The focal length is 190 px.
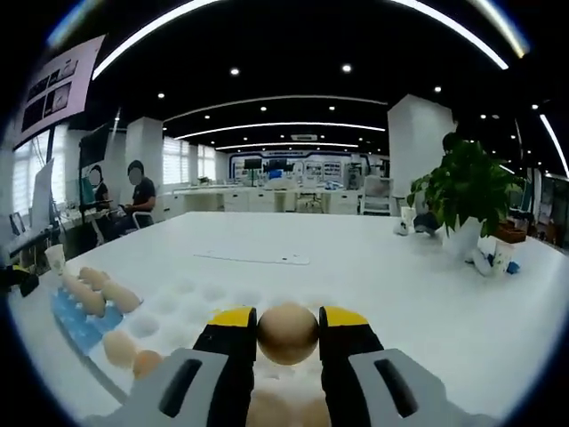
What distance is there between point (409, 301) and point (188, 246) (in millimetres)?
573

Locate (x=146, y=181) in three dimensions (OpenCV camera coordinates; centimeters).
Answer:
(-171.5, -47.0, 176.7)

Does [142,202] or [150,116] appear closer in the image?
[142,202]

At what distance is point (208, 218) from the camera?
910mm

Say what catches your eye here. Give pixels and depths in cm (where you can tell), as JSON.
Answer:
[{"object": "potted plant", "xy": [465, 191]}, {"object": "white tray", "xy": [191, 298], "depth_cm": 22.5}, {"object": "brown egg", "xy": [287, 333], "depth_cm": 8.8}, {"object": "white desk", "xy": [373, 267], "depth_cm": 38.9}, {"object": "blue egg tray", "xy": [73, 325]}]

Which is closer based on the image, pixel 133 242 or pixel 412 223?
pixel 133 242

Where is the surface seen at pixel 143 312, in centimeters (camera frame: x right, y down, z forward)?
(-19.1, 12.2, 17.1)

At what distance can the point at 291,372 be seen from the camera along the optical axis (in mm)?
126

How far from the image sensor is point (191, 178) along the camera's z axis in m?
5.612

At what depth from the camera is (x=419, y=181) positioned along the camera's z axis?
0.537m

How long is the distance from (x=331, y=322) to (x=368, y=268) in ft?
1.142

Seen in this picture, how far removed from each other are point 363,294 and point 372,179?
2.842m

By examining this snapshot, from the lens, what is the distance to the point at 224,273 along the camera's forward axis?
0.369 m

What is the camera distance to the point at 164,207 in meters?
2.957

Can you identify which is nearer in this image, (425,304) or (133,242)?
(425,304)

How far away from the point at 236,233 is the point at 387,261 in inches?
19.37

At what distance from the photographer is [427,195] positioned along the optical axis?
48.2cm

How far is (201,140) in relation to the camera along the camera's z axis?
5406mm
